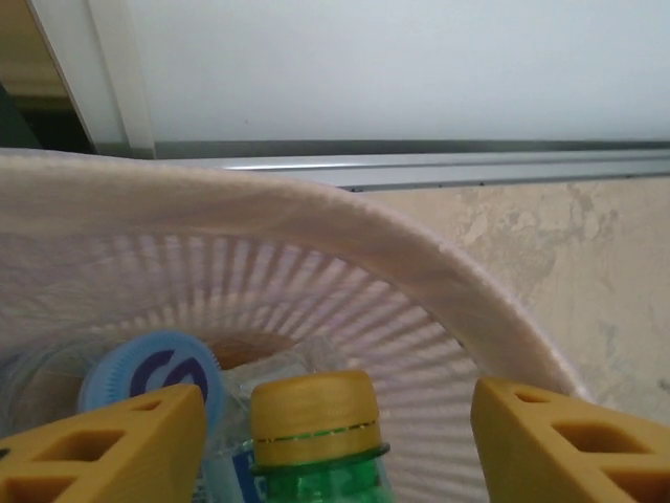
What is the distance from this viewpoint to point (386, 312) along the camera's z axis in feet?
0.45

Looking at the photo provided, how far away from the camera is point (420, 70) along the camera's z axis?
42.9 centimetres

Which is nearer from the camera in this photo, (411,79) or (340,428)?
(340,428)

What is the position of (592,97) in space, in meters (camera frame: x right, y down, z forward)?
(0.347, -0.200, 0.535)

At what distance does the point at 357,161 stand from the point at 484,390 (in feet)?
1.34

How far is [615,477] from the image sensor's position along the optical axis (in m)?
0.06

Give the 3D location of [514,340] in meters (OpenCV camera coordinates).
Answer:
(0.043, 0.021, 0.095)

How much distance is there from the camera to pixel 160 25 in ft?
1.08

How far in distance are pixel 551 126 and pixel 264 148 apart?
41.3cm

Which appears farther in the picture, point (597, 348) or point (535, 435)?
point (597, 348)

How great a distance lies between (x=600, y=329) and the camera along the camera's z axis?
1.547 ft

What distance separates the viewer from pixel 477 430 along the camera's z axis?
9.0 cm

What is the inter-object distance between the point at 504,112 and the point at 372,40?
0.799ft

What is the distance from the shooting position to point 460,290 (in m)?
0.10

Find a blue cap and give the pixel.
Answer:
[157, 369]

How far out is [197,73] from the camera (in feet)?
1.25

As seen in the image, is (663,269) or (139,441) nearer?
(139,441)

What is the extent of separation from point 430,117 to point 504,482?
492mm
